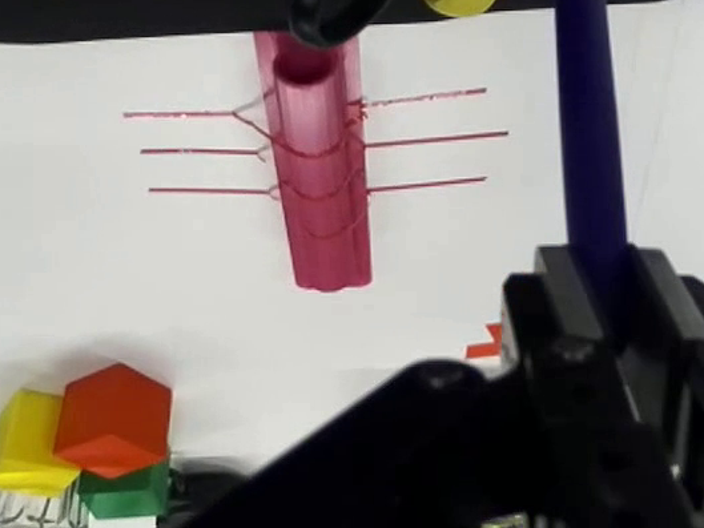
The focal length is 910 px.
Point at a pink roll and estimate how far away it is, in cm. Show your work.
Pixel: (318, 173)
Edge pixels: (272, 165), (365, 154)
Span in pixels = sqrt((365 - 272)^2 + (165 - 154)^2) = 94 px
True span: about 4.4 cm
Distance from the camera = focal length * true span / span in pixels = 910 * 4.4 / 94 = 42.6 cm
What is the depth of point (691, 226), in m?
0.510
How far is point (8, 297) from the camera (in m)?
0.518
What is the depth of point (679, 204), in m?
0.494
